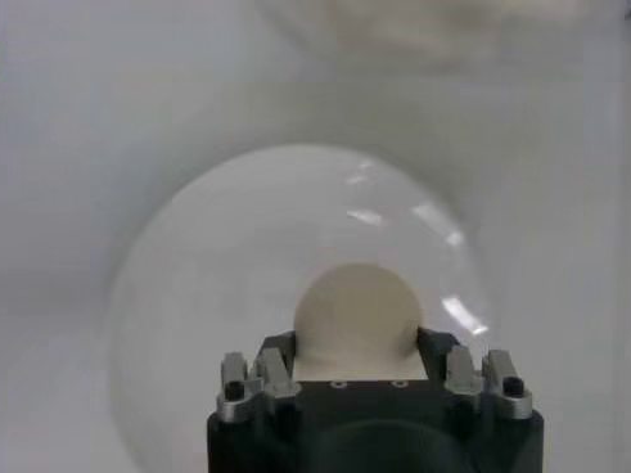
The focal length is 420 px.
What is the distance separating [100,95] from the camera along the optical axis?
1.073ft

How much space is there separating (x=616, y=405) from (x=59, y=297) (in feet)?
1.78

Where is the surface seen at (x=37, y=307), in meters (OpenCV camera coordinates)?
(-0.199, 0.051, 0.313)

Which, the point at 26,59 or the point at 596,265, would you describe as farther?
the point at 596,265

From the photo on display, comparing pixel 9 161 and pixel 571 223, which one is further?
pixel 571 223

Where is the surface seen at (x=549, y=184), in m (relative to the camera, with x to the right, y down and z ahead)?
(0.238, -0.053, 0.416)

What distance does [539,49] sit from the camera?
41.6 centimetres

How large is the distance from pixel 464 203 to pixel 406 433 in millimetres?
302

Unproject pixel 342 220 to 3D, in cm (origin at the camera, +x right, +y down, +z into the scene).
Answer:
(2.3, -1.3, 35.7)

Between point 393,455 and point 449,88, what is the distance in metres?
0.35

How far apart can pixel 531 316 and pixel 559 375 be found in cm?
7.4

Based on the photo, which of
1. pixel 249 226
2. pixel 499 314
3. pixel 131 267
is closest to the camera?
pixel 131 267

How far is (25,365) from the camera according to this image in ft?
1.02

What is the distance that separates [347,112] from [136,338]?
248 millimetres

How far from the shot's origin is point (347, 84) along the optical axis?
37.0cm

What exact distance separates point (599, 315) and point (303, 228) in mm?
333

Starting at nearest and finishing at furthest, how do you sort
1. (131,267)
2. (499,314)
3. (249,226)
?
1. (131,267)
2. (249,226)
3. (499,314)

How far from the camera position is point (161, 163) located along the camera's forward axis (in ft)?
1.10

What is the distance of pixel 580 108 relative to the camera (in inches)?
16.77

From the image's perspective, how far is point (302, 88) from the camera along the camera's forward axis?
36.1 cm

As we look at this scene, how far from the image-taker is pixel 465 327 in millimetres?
374

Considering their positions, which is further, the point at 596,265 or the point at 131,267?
the point at 596,265

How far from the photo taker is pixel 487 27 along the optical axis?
0.40 meters
